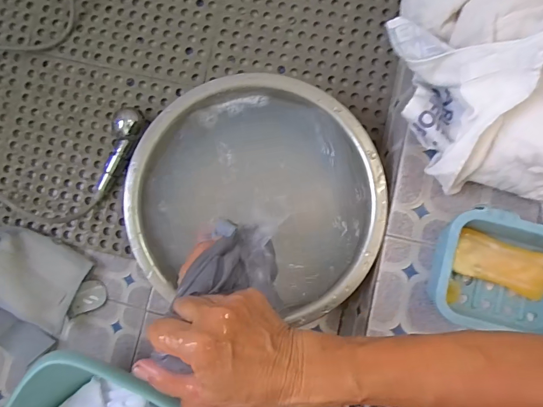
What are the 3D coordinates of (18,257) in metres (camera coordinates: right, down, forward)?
(-0.367, 0.078, 0.501)

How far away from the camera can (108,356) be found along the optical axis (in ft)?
1.76

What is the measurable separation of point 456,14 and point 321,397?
0.44 metres

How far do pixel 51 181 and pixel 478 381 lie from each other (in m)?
0.60

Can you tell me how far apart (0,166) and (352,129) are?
544 mm

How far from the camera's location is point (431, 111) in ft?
1.49

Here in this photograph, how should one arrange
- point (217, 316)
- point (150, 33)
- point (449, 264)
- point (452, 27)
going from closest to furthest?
point (217, 316), point (449, 264), point (452, 27), point (150, 33)

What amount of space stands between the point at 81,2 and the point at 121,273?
44.3 cm

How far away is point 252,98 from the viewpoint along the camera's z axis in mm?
508

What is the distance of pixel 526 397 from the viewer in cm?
26.0

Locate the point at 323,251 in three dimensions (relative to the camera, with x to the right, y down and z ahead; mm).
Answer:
(66, 65, 496)

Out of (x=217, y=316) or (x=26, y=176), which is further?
(x=26, y=176)

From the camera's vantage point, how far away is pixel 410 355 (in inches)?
11.03

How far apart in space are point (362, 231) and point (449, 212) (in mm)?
106

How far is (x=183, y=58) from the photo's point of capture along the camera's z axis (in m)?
0.59

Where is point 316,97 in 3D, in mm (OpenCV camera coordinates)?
(57, -138, 503)

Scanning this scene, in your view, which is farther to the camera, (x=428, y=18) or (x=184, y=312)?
(x=428, y=18)

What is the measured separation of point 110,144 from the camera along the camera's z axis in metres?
0.57

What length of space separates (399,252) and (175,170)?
0.31 meters

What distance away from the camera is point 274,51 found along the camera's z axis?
600mm

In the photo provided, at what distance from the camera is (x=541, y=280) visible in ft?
1.51

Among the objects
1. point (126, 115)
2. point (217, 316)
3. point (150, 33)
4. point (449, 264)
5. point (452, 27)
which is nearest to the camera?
point (217, 316)

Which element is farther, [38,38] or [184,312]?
[38,38]
